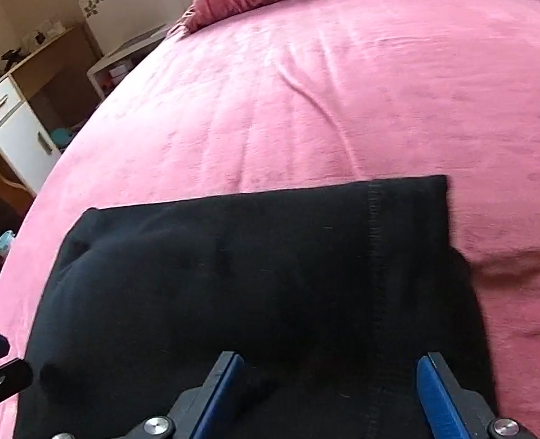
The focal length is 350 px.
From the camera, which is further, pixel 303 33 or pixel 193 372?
pixel 303 33

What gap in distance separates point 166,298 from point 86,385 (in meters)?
0.074

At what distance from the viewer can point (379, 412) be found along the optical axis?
0.120 m

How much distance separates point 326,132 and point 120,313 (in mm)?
233

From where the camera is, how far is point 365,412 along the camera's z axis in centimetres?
12.3

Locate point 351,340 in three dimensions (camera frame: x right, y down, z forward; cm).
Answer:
(3.5, 5.2, 14.1)

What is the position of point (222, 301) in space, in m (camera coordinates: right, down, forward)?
(-0.024, 0.039, 0.166)

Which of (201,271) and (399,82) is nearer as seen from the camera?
(201,271)

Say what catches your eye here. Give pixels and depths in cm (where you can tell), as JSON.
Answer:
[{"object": "pants", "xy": [276, 256], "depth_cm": 16.8}, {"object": "white cabinet", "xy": [17, 126]}]

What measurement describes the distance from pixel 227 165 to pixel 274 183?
6.7 cm

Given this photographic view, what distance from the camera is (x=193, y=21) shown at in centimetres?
95.5

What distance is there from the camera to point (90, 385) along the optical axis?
16.3 centimetres

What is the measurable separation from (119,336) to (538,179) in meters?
0.303

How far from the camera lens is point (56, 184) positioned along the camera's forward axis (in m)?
0.530

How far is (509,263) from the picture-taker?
17.4 cm

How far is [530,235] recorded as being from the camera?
0.583 ft

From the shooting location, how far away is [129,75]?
34.43 inches

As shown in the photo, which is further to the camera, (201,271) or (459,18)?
(459,18)
